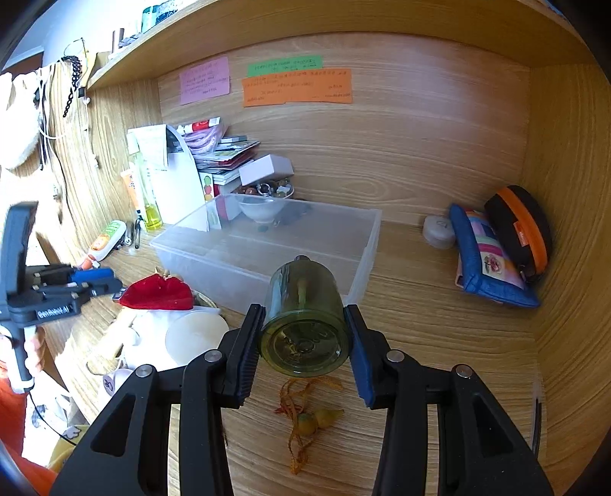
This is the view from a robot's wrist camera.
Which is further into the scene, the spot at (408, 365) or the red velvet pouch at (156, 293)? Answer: the red velvet pouch at (156, 293)
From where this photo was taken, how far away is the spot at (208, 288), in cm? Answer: 25.8 cm
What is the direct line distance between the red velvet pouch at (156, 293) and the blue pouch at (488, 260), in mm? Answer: 376 mm
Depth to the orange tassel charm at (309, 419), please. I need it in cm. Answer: 15.1 cm
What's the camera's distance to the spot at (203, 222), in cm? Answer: 34.4 cm
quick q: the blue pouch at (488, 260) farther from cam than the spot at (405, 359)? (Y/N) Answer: Y
